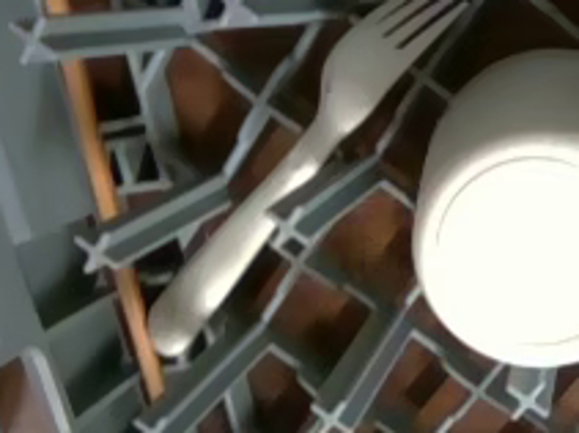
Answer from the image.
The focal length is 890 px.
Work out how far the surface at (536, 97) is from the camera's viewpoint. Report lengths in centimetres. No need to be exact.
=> 21 centimetres
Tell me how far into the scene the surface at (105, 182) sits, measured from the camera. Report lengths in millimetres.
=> 324 millimetres
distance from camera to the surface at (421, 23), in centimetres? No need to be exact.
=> 27 centimetres
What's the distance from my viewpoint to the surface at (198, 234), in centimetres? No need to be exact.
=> 33 centimetres
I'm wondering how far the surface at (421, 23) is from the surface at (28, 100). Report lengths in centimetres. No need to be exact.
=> 13 centimetres
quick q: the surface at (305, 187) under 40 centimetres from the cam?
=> yes
